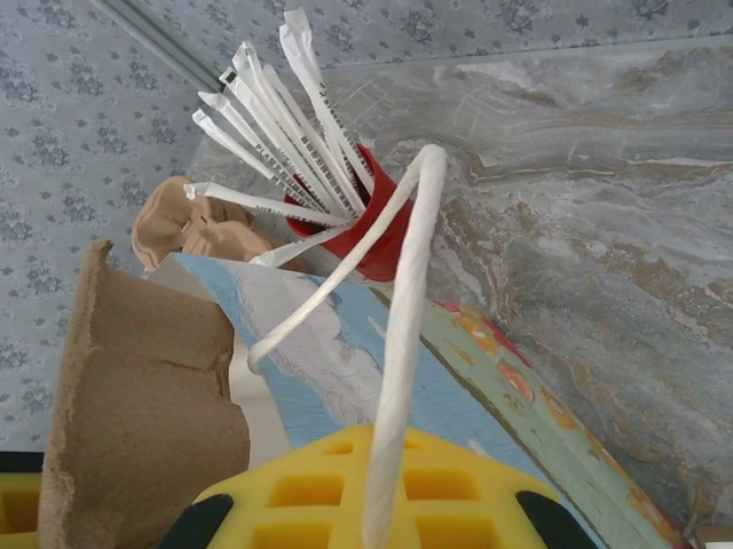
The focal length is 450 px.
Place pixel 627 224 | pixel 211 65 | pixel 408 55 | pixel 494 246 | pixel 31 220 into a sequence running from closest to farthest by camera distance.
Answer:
pixel 627 224 → pixel 494 246 → pixel 408 55 → pixel 31 220 → pixel 211 65

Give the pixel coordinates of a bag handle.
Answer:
(409, 309)

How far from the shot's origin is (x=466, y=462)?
7.2cm

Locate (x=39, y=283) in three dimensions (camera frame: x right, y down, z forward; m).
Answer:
(-0.476, 0.012, 0.641)

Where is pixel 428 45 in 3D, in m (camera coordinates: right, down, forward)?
(0.072, -0.273, 0.527)

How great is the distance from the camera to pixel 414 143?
501 mm

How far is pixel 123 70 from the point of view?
67.5cm

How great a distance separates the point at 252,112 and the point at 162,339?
0.977 feet

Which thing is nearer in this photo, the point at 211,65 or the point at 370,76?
the point at 370,76

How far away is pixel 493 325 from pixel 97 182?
0.626 m

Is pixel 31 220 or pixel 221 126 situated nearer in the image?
pixel 221 126

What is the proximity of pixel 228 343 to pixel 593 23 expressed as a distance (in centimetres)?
46.0

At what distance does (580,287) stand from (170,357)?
33.3 centimetres

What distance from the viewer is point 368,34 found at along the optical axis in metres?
0.547

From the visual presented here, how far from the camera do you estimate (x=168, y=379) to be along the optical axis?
11.6cm

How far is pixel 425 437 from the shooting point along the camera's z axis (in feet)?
0.269

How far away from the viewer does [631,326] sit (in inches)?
13.27

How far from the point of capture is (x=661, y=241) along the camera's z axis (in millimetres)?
345
